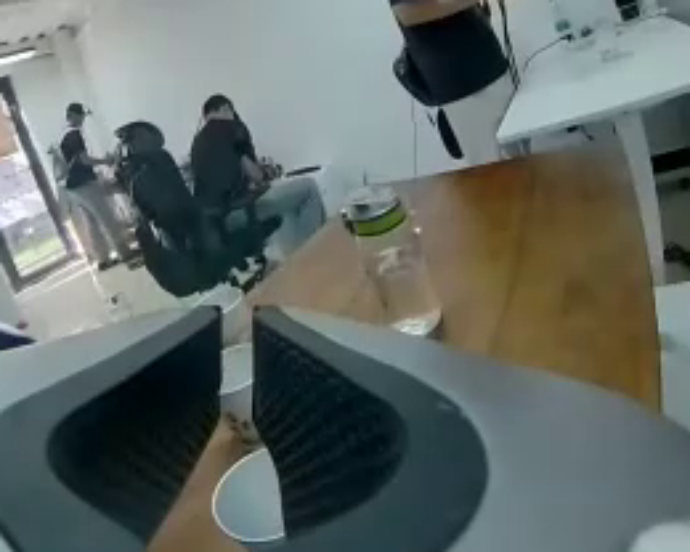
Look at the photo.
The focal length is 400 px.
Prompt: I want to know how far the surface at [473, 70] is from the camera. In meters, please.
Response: Around 1.171 m.

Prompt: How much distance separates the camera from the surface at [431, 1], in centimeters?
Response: Around 98.5 cm.

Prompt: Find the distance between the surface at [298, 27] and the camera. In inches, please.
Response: Around 83.8 in.

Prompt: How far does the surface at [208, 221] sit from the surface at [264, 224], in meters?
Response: Around 0.286 m.

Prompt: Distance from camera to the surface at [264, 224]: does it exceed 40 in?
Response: Yes.

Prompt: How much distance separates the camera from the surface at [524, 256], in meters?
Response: Around 0.548 m.

